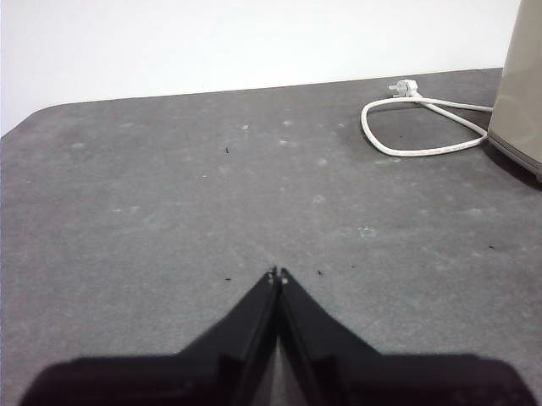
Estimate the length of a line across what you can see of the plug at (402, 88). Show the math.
Actual size ≈ 4.4 cm
Endpoints: (389, 88), (417, 88)
Apparent size = 417 - 389 = 28 px
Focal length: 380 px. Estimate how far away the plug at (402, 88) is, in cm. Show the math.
Depth = focal length · actual size / apparent size = 380 · 4.4 / 28 = 59.7 cm
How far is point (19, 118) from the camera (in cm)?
71.7
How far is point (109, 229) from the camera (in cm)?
37.2
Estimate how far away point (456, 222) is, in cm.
35.4
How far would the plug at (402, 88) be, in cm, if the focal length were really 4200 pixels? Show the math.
Depth = focal length · actual size / apparent size = 4200 · 4.4 / 28 = 660.0 cm
